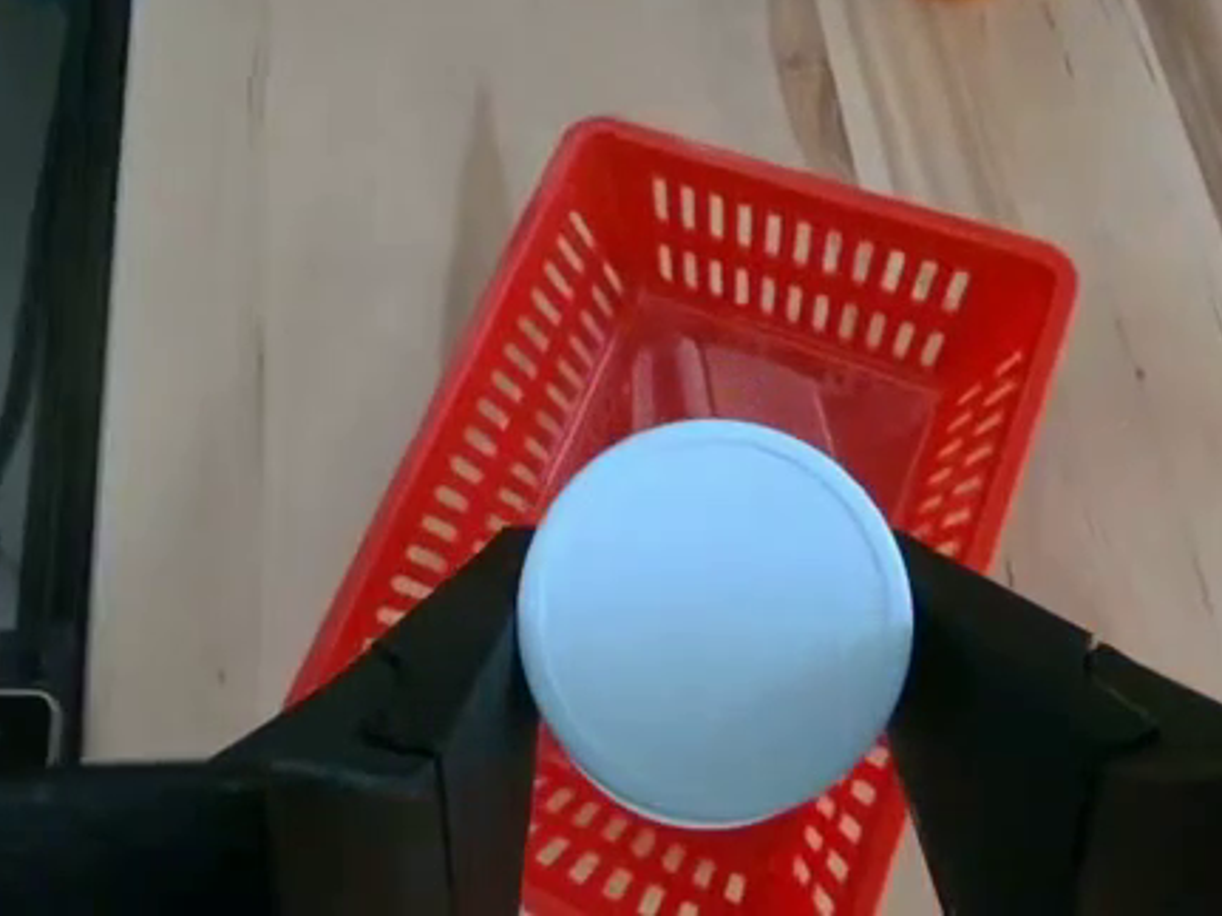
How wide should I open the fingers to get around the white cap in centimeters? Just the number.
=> 3.5
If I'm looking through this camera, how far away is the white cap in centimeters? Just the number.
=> 8.2
